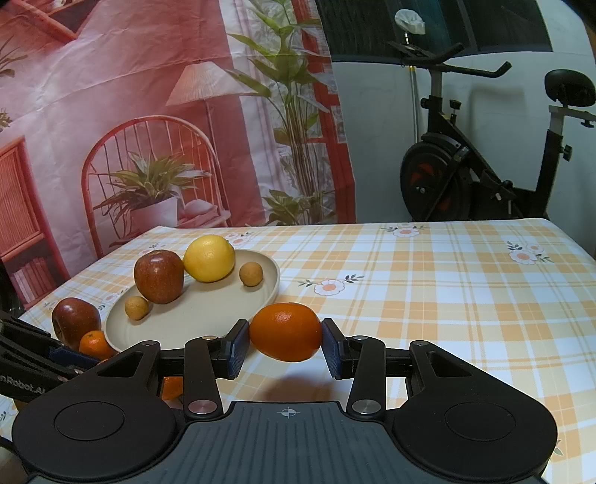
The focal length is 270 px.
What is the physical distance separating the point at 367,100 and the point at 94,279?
1.448 m

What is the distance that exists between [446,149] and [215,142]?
0.925 meters

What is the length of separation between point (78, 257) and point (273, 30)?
93.9cm

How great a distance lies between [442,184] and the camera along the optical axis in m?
1.046

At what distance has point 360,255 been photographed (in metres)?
0.331

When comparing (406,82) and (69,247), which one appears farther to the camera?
(406,82)

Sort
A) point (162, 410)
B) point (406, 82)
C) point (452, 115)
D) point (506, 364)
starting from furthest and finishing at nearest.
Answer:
point (406, 82)
point (452, 115)
point (506, 364)
point (162, 410)

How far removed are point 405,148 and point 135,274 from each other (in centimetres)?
152.6

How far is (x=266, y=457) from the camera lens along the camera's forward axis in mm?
42

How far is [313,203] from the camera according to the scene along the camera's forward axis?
0.966 meters

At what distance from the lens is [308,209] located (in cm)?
96.2

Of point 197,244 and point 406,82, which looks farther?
point 406,82

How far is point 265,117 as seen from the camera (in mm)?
793

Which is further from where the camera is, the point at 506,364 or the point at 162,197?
the point at 162,197

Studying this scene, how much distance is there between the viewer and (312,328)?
13.5cm

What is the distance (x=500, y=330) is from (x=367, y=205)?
1.379 m

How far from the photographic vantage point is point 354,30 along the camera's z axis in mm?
1192

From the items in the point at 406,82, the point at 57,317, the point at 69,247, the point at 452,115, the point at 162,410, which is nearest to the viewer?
the point at 162,410

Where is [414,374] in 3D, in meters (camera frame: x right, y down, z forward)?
(0.040, 0.035, 0.074)

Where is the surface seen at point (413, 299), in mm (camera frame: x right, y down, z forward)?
(116, 35, 231)

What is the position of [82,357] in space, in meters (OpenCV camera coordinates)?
(-0.161, 0.077, 0.168)

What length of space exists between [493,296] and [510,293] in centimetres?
2.2

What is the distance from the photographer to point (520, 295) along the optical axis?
7.35 inches
